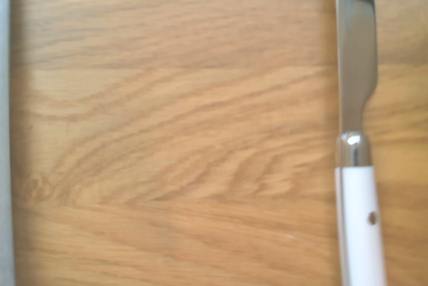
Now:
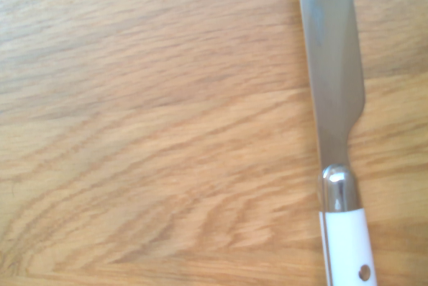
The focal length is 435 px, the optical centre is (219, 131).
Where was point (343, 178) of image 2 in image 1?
[359, 140]
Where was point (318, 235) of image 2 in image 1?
[331, 189]
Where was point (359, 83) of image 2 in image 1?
[373, 66]
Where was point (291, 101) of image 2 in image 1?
[317, 76]
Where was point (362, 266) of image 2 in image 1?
[371, 213]
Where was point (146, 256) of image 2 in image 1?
[183, 197]
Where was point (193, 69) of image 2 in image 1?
[238, 39]
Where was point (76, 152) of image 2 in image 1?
[129, 100]
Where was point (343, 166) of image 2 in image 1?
[359, 131]
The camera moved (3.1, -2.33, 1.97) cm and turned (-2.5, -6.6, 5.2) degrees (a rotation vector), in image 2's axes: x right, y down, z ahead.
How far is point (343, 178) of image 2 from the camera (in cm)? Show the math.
In image 1: (359, 140)
Lens distortion: small
With the camera's turn undone = (359, 140) rotated by (2.5, 6.6, -5.2) degrees = (416, 105)
Parallax in x = 416 − 343 = 73 px
Pixels from centre = 416 − 219 = 197 px
Depth = (focal length × move right − pixels from centre × move ahead) ÷ parallax = (435 × 3.1 − 197 × 1.97) ÷ 73 = (1348.5 − 388.09) ÷ 73 = 960.41 ÷ 73 = 13.2 cm
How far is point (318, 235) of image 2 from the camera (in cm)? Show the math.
In image 1: (331, 189)
Lens distortion: small
With the camera's turn undone = (331, 189) rotated by (2.5, 6.6, -5.2) degrees = (390, 159)
Parallax in y = 159 − 235 = -76 px
Pixels from centre = 159 − 131 = 28 px
Depth = (focal length × move down − pixels from centre × move ahead) ÷ parallax = (435 × (-2.33) − 28 × 1.97) ÷ (-76) = (-1013.55 − 55.16) ÷ (-76) = -1068.71 ÷ (-76) = 14.1 cm
